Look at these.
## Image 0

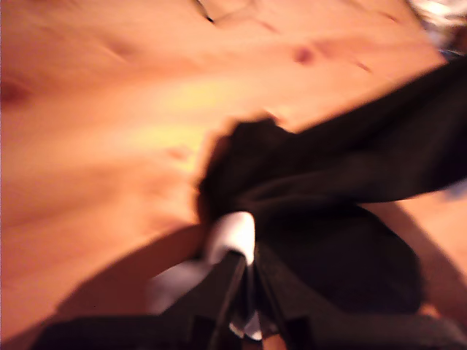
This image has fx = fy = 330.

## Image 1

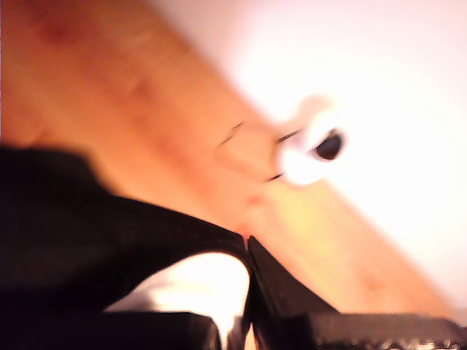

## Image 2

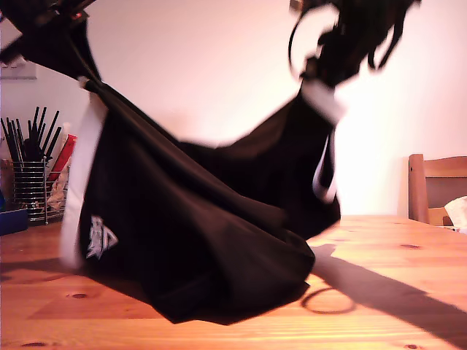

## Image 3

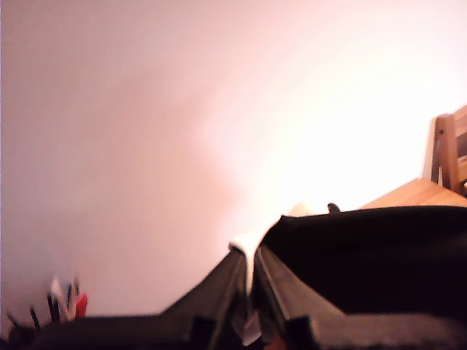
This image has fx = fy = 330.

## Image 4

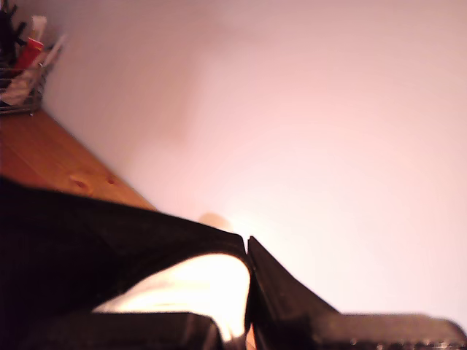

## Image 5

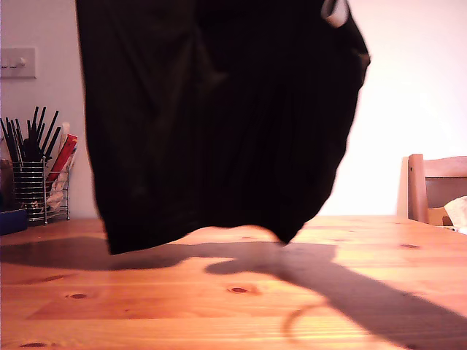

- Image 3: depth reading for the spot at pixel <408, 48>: 71.3 centimeters
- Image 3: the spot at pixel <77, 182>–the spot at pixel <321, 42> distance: 51.8 centimeters
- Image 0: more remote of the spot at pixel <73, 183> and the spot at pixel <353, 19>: The spot at pixel <353, 19>
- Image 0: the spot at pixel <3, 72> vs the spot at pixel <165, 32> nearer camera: The spot at pixel <3, 72>
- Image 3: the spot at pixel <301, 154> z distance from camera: 73.0 centimeters
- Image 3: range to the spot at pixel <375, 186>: 86.2 centimeters
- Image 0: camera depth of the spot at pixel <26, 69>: 39.2 centimeters
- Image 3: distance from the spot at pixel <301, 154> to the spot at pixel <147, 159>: 33.0 centimeters
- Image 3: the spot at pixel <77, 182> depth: 58.0 centimeters
